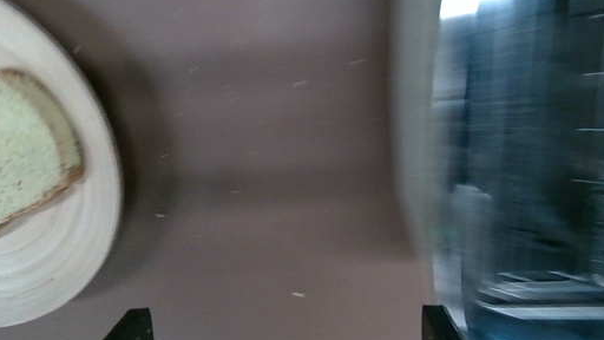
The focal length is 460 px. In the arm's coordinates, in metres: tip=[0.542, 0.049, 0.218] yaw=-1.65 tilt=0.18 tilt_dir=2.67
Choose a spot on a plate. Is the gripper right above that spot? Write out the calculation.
Plate: at (25, 270)
Spot straight below the gripper: (320, 145)
Gap right in the image ≈ -0.262 m
Gap up in the image ≈ -0.112 m
Image right, in the arm's axes = (cos(yaw), sin(yaw)) = (cos(-1.65), sin(-1.65)) = (-0.079, -0.997)
Image up, in the arm's axes = (-sin(yaw), cos(yaw)) = (0.997, -0.079)
Move = gap right × image right + gap up × image up = -0.262 × (-0.079, -0.997) + (-0.112) × (0.997, -0.079) = (-0.091, 0.270) m
Target = tip + move = (0.542, 0.049) + (-0.091, 0.270) = (0.451, 0.319) m
Distance to move = √((-0.091)² + 0.270²) = 0.285 m
Lined up (within 0.02 m)? 0.285 ≥ 0.02, so no
